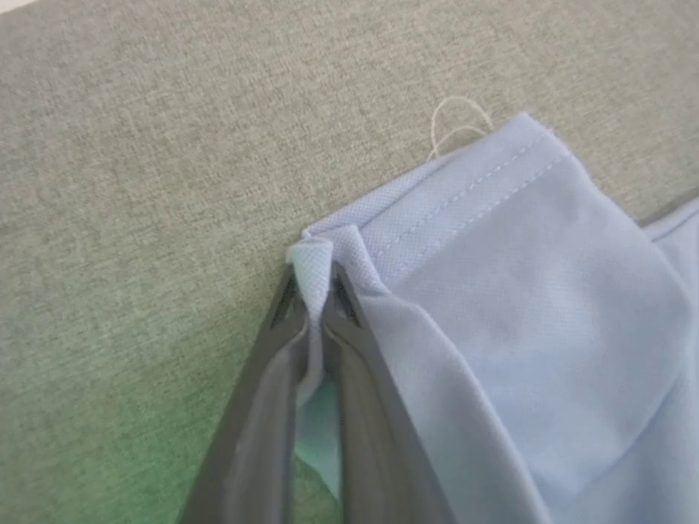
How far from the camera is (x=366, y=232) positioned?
11.0 centimetres

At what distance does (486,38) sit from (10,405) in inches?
7.35

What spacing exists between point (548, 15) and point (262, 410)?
165 mm

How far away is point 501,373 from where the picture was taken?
0.11 metres

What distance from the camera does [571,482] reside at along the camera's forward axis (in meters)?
0.11

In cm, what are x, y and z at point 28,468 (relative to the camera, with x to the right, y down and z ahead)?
(-8.5, 5.6, 8.4)

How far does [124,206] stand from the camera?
0.312 ft

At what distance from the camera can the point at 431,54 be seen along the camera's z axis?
0.12 metres

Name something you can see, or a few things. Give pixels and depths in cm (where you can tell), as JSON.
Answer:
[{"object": "garment", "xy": [533, 290], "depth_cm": 11.9}, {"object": "loose thread", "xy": [466, 127]}]

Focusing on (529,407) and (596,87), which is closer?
(529,407)

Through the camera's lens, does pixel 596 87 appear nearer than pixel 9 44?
No

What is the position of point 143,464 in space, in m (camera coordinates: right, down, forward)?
(-0.056, 0.056, 0.093)

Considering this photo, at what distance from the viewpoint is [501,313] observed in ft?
0.39

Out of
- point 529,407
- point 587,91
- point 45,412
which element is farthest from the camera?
point 587,91

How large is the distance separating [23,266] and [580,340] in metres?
0.16

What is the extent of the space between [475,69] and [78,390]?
0.16 metres

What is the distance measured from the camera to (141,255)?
0.10m

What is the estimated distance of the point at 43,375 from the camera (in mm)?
87
